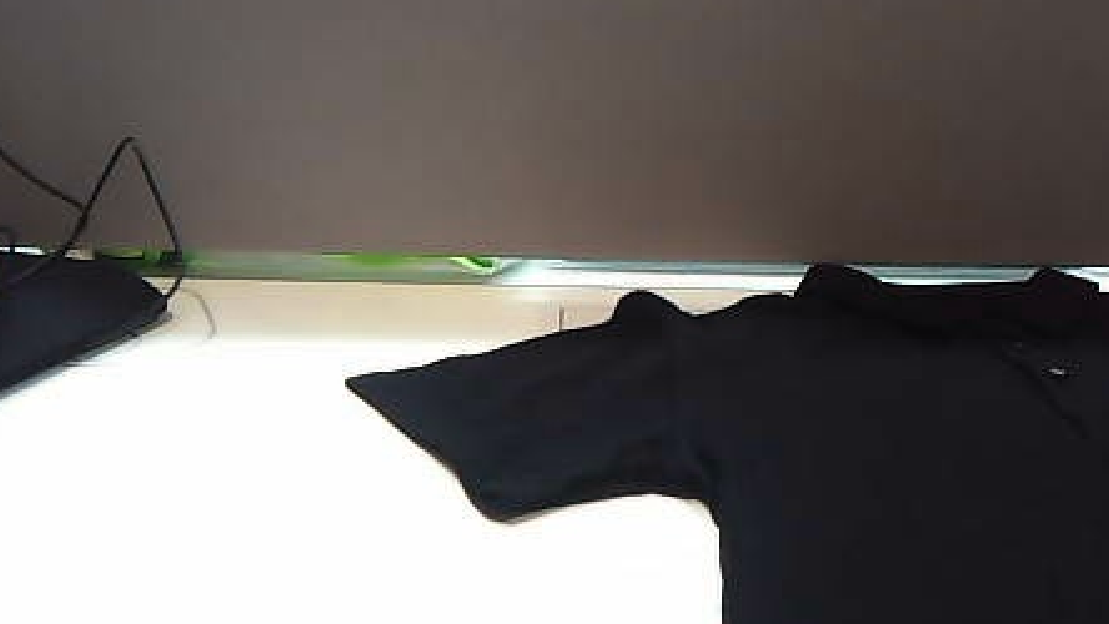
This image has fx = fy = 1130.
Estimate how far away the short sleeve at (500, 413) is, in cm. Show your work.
Actual span ≈ 14.5 cm
Edge pixels: (398, 426), (678, 392)
Apparent span = √((678 - 398)² + (426 - 392)²) = 282 px
Distance = focal length × actual span / apparent span = 1130 × 14.5 / 282 = 58.1 cm
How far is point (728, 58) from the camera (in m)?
0.680
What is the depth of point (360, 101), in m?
0.675
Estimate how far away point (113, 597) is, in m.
0.417
